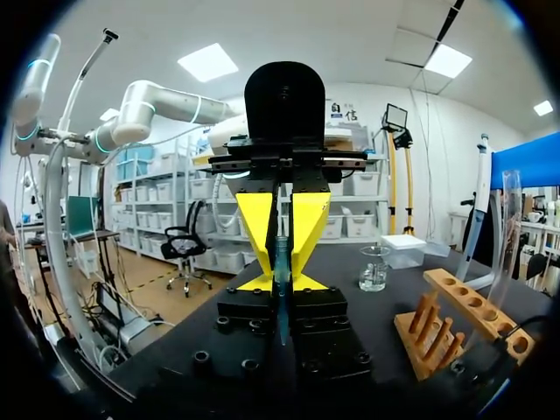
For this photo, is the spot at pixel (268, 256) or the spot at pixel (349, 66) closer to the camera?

The spot at pixel (268, 256)

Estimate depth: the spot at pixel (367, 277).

0.32 meters

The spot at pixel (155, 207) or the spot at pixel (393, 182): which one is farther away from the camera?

The spot at pixel (155, 207)

